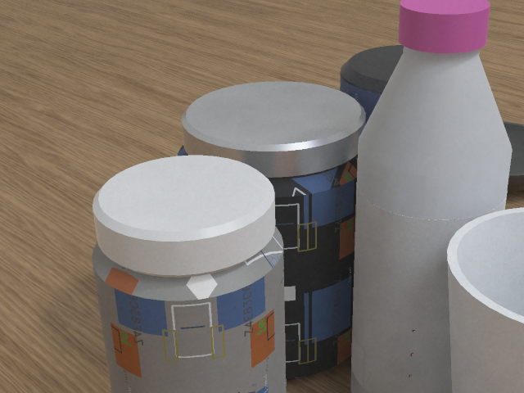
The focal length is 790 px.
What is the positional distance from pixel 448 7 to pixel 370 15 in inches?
26.80

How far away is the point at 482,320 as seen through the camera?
22.8 cm

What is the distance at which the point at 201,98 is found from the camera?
0.350 m

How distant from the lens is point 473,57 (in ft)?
0.879

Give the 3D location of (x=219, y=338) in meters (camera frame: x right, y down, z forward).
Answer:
(-0.013, 0.042, 0.231)

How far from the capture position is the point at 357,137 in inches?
12.60

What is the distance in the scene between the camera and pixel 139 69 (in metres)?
0.767

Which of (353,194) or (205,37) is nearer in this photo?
(353,194)

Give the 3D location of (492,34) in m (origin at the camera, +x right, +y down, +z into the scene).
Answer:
(0.244, -0.171, 0.838)

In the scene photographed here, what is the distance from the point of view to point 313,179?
0.311m

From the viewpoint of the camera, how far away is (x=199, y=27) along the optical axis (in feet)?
2.943

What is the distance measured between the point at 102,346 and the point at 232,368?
0.160m

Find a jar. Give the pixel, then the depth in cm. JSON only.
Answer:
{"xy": [191, 278], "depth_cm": 22.5}

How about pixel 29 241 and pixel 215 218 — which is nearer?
pixel 215 218

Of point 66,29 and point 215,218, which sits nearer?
point 215,218

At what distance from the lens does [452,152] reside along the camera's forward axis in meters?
0.267

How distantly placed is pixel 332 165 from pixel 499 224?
71 mm

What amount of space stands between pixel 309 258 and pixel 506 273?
0.079m
